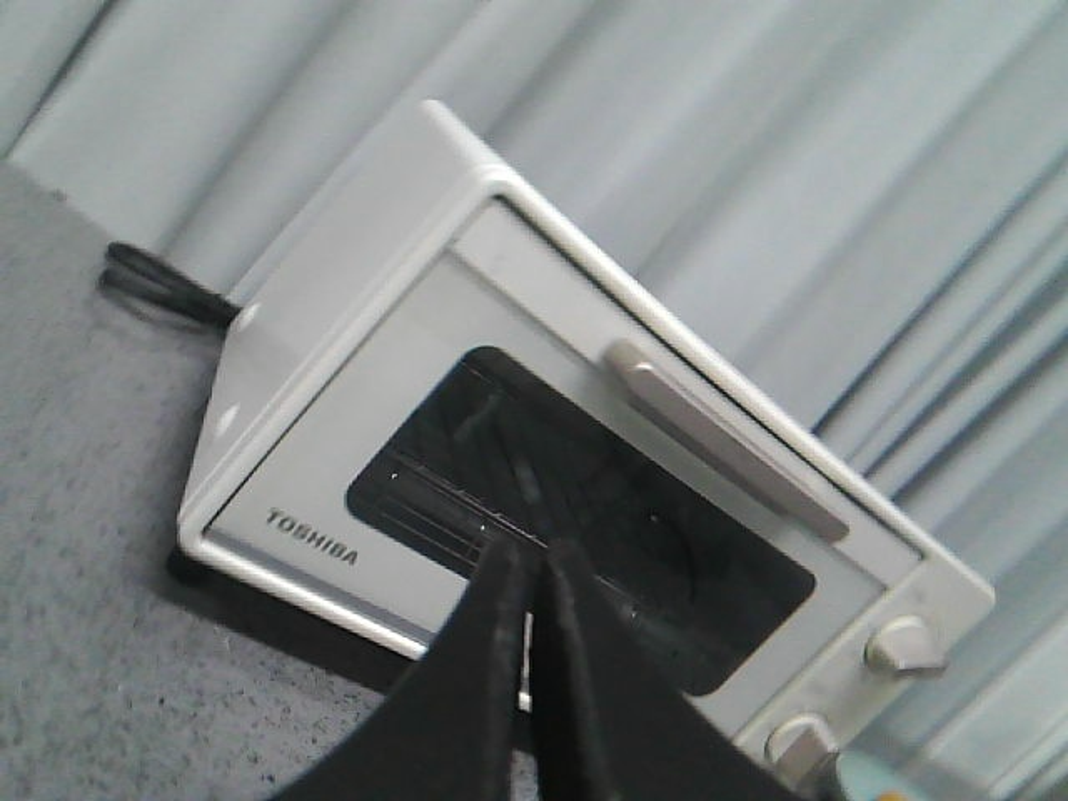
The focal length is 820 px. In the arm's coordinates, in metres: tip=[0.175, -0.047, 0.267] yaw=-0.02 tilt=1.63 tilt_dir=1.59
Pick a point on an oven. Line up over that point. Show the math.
Oven: pixel (336, 434)
Spot straight below the gripper: below the picture
Offset right in the picture ≈ -0.032 m
Offset up in the picture ≈ 0.187 m
Picture right, in the arm's axes = (cos(yaw), sin(yaw)) = (cos(-0.02), sin(-0.02)) = (1.000, -0.020)
Picture up, in the arm's axes = (-sin(yaw), cos(yaw)) = (0.020, 1.000)
Move = offset right * picture right + offset up * picture up = -0.032 * (1.000, -0.020) + 0.187 * (0.020, 1.000) = (-0.028, 0.188) m
Target = tip + move = (0.175, -0.047) + (-0.028, 0.188) = (0.147, 0.141) m
Distance to move = sqrt((-0.028)^2 + 0.188^2) = 0.190 m
Lined up before the move (within 0.02 m)? 0.190 >= 0.02, so no
